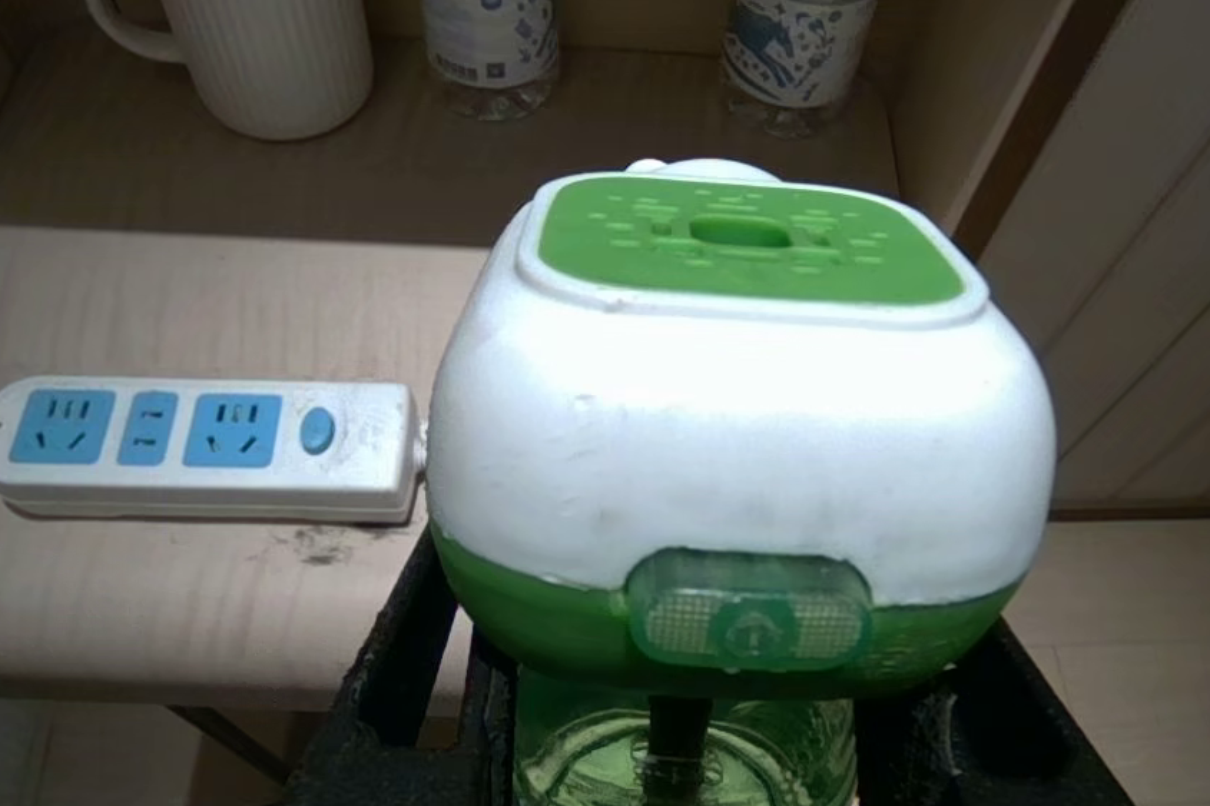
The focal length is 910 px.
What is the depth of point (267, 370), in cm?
40.9
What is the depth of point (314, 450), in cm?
35.6
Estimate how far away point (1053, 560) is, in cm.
119.7
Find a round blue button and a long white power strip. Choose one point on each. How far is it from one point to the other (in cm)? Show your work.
Round blue button: pixel (320, 425), depth ≈ 36.0 cm
Long white power strip: pixel (96, 447), depth ≈ 35.5 cm
Gap across the image ≈ 8.7 cm
Depth gap = 36.0 - 35.5 = 0.5 cm
Total distance = sqrt(gap across the image^2 + depth gap^2) = sqrt(8.7^2 + 0.5^2) = 8.7 cm
